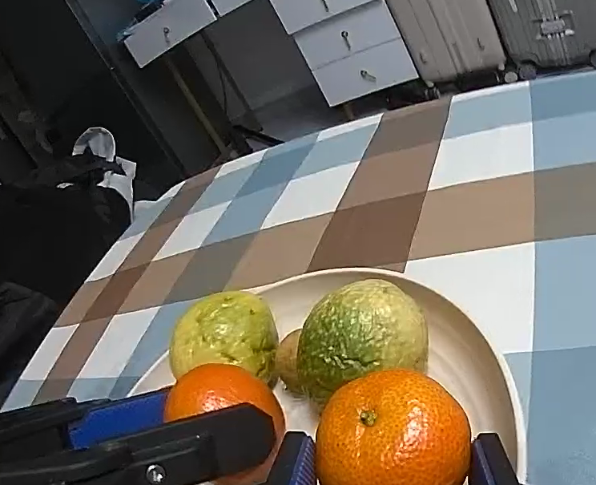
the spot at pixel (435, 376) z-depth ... 166 mm
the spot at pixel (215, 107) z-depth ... 2302 mm
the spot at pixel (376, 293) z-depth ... 162 mm
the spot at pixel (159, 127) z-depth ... 2047 mm
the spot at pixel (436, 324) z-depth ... 171 mm
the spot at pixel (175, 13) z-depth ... 1679 mm
